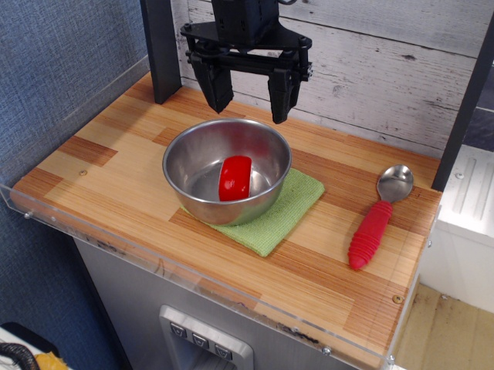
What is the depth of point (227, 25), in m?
0.32
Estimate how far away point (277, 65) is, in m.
0.33
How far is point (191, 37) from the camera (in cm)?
34.7
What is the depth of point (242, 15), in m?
0.31
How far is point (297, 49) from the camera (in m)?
0.31
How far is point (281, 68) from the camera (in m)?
0.32
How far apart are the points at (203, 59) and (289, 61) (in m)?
0.07
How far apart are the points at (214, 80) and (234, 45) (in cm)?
4.6
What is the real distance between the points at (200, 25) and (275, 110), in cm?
8.5
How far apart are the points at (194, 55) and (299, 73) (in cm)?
8.1
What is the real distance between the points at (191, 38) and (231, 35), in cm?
4.4
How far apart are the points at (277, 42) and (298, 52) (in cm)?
1.6
